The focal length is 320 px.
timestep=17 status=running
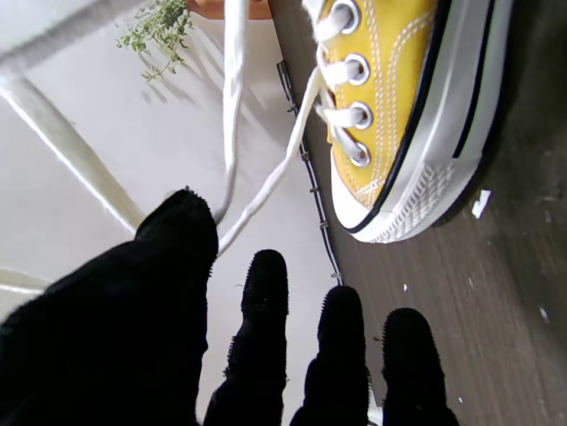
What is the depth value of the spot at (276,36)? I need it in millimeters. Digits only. 461
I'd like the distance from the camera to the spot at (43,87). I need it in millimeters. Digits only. 380
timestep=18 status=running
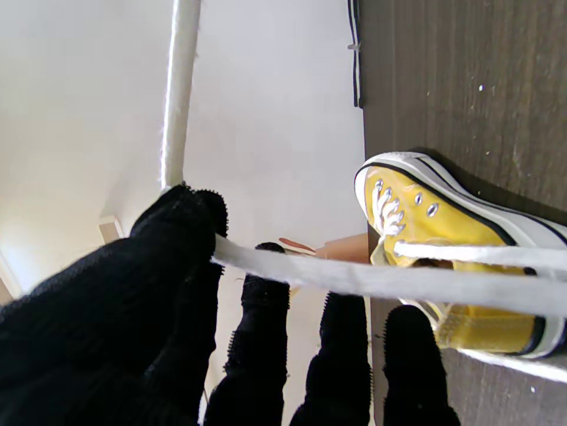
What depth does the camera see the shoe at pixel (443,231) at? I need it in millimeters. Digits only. 182
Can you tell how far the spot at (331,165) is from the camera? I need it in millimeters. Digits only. 471
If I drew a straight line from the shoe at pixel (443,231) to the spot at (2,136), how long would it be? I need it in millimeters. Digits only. 480
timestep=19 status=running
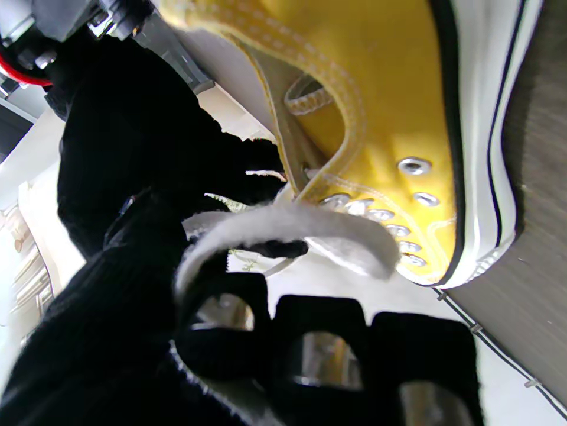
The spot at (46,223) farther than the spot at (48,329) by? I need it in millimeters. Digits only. 602
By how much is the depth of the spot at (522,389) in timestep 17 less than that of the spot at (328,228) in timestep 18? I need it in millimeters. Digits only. 366
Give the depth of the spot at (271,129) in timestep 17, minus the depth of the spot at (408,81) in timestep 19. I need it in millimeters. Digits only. 376
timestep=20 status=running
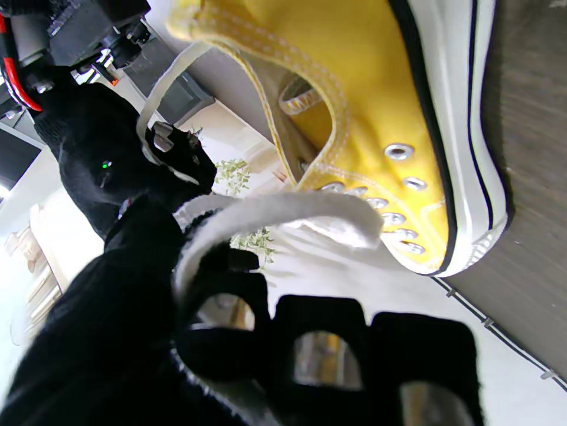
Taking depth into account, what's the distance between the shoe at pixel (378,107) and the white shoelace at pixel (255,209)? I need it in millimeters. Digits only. 49
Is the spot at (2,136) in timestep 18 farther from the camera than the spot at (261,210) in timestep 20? Yes
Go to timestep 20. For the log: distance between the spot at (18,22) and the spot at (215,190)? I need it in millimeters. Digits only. 498
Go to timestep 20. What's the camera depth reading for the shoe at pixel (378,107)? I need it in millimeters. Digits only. 101
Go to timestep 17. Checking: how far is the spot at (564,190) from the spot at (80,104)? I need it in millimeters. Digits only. 465
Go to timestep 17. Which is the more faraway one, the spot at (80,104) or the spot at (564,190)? spot at (80,104)
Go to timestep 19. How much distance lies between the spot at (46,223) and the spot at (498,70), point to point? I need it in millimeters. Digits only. 835
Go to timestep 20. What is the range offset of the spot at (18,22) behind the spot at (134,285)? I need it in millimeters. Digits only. 45
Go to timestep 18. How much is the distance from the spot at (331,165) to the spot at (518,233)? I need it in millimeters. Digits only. 332
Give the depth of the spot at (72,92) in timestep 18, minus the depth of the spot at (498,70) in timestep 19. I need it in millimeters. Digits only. 278
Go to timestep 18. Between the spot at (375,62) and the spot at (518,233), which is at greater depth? spot at (375,62)
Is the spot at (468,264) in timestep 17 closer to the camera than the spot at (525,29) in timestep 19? No
